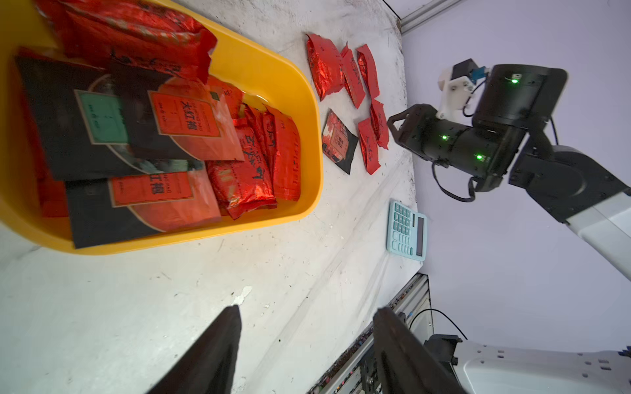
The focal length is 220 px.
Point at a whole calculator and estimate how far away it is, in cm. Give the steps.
Pixel: (406, 222)
Opposite edges: (405, 256), (409, 209)
Apparent size = √((409 − 405)² + (256 − 209)²) = 47 px
Actual size ≈ 11.6 cm
Depth = focal length × actual size ÷ apparent size = 220 × 11.6 ÷ 47 = 54.3 cm
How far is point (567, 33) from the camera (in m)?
0.464
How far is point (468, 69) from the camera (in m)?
0.335
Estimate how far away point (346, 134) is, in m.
0.424
